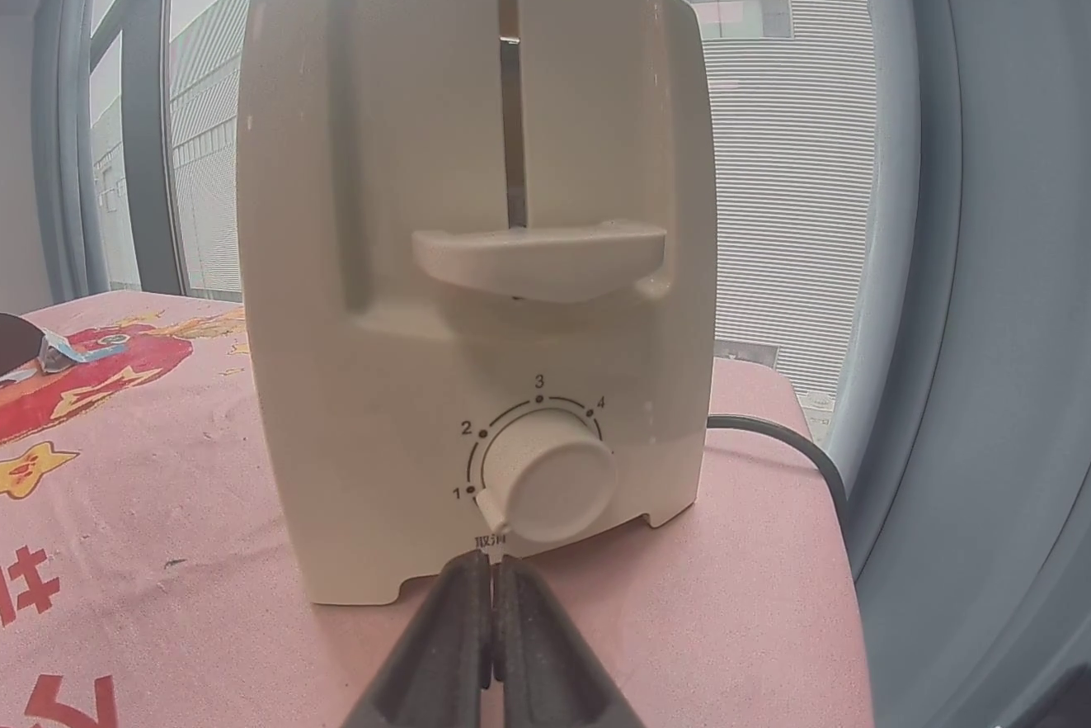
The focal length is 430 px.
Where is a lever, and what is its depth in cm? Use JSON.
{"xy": [537, 259], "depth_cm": 7.1}
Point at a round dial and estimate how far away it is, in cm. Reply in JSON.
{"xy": [547, 484], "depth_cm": 9.0}
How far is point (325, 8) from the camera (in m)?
0.067
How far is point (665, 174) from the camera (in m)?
0.101
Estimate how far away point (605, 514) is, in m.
0.114
